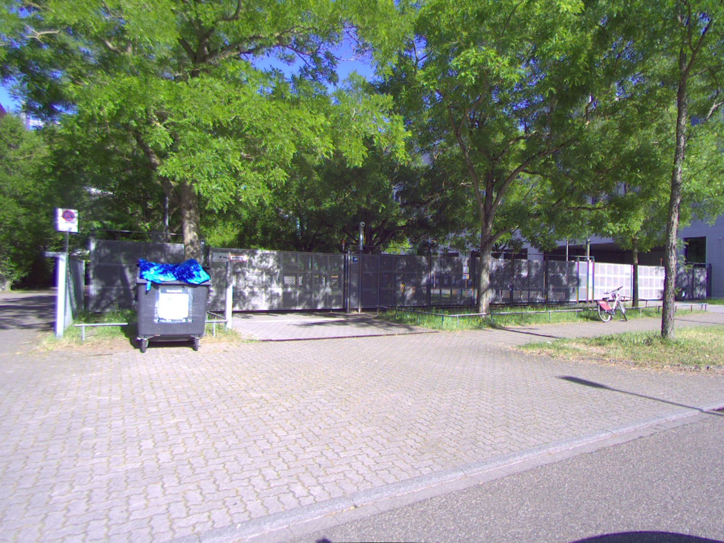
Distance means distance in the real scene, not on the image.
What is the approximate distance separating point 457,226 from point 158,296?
15.4 metres

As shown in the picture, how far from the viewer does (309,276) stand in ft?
54.8

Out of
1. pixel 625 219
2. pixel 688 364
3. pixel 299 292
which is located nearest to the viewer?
pixel 688 364

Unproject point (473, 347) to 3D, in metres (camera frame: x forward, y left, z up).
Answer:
(8.97, -2.27, -1.49)

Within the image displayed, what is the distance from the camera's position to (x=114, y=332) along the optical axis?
342 inches

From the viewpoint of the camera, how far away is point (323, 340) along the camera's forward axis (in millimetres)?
9607

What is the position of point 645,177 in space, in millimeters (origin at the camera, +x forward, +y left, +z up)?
(12095, -7883, 2508)

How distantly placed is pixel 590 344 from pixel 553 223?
4.95 metres

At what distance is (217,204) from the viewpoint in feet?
22.2

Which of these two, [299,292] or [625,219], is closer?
[625,219]

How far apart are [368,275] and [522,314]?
6219 millimetres

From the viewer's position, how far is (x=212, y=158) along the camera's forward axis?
6675 mm

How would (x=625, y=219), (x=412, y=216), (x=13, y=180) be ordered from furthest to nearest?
1. (x=13, y=180)
2. (x=412, y=216)
3. (x=625, y=219)

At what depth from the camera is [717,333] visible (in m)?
10.7

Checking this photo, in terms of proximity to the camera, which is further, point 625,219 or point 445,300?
point 445,300

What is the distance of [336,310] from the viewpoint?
55.5ft

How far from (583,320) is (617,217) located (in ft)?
11.1

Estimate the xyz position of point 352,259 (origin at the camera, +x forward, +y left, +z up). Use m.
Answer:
(17.34, 0.37, 0.46)

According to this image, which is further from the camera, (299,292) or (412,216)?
(412,216)

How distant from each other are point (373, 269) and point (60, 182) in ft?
37.1

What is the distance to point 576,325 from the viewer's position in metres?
12.7

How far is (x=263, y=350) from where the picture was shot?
831 cm

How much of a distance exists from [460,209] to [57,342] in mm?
14716
